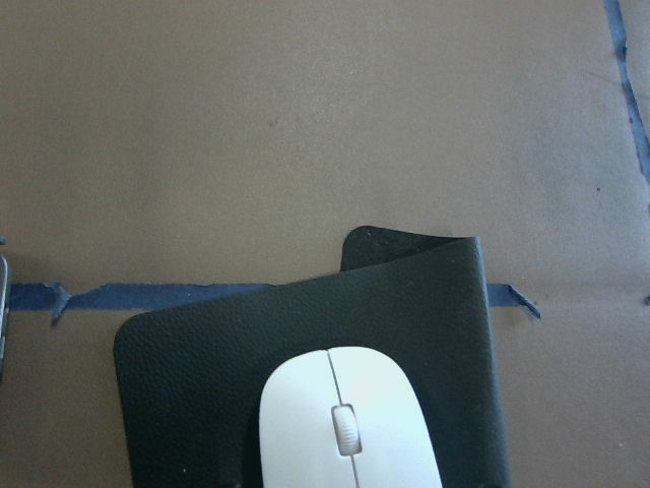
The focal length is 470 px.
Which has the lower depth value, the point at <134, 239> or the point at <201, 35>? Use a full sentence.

In the comparison between the point at <134, 239> and the point at <201, 35>, the closer to the camera is the point at <134, 239>.

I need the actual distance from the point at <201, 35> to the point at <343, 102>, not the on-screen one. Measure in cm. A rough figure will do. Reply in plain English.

Straight-line distance, the point at <201, 35> to the point at <343, 102>: 7 centimeters.

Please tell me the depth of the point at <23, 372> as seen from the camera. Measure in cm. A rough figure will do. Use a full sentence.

The camera is separated from the point at <23, 372> by 16 centimeters.

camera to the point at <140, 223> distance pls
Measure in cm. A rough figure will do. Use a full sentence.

Measured from the camera, the point at <140, 223> is 18 centimeters away.

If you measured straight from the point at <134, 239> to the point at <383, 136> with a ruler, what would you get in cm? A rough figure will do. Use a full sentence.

The direct distance between the point at <134, 239> and the point at <383, 136> works out to 12 centimeters.

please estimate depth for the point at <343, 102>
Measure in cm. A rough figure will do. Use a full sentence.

The picture puts the point at <343, 102> at a depth of 22 centimeters.

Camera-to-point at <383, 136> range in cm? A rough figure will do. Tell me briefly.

The depth of the point at <383, 136> is 22 centimeters.

